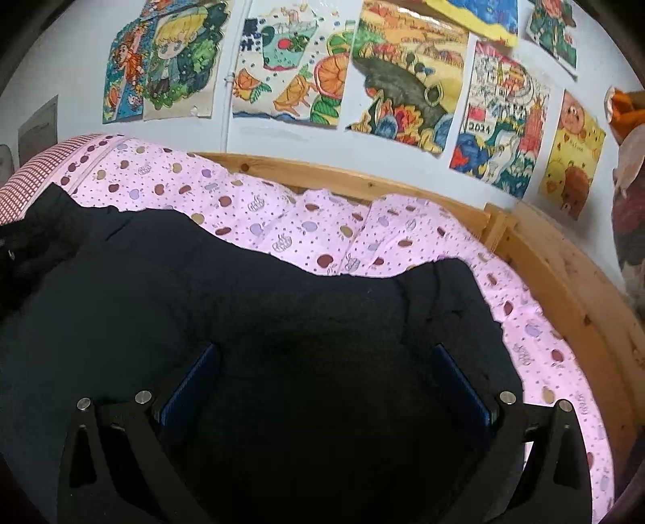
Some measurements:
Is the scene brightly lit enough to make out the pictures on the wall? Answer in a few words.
Yes, clearly lit
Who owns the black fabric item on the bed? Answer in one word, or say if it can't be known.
Unknown
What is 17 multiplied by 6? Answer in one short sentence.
17 multiplied by 6 is 102.
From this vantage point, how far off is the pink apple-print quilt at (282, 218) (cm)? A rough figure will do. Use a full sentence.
The photo places the pink apple-print quilt at (282, 218) at a depth of 30 centimetres.
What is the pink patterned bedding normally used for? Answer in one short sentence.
It is normally used to cover a bed and keep a sleeper comfortable.
